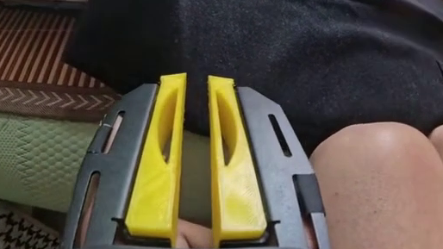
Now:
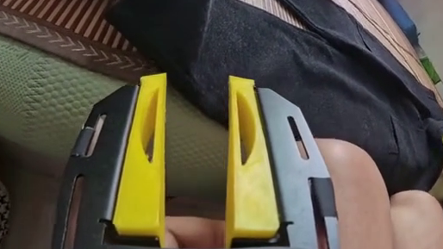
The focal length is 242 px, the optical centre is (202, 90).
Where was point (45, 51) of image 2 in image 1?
[22, 114]
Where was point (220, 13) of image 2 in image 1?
[206, 6]
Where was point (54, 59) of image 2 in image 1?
[33, 119]
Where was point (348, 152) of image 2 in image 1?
[394, 142]
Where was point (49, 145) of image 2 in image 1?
[57, 203]
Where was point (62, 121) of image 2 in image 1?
[58, 180]
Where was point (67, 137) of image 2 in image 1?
[69, 194]
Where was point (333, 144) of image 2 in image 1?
[374, 135]
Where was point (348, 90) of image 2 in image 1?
[384, 47]
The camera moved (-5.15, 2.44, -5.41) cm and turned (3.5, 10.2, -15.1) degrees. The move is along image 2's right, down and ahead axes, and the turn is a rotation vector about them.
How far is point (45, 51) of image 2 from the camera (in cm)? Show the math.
In image 1: (22, 114)
Lens distortion: too large to triangulate
Depth: about 22.6 cm
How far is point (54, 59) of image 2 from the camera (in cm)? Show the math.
In image 1: (33, 119)
Lens distortion: too large to triangulate
Depth: about 23.0 cm
